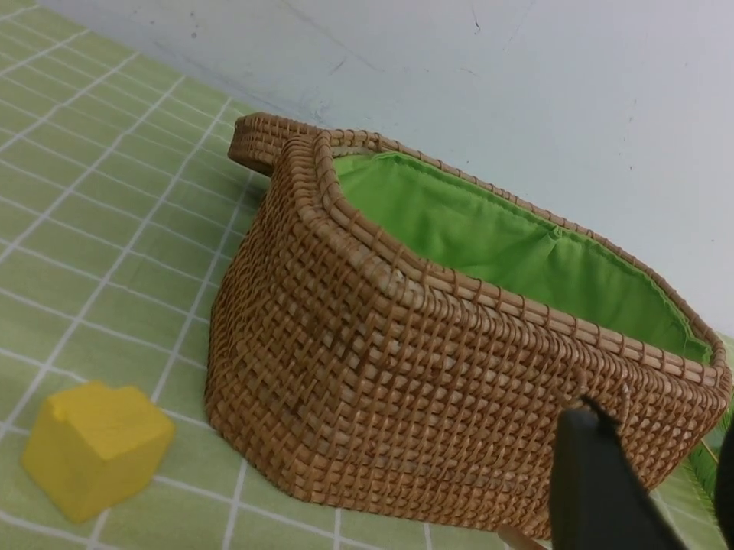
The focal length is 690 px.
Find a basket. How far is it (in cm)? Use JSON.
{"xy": [439, 382], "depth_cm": 29.1}
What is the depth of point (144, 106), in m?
0.565
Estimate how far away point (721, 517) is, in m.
0.117
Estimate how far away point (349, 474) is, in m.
0.310
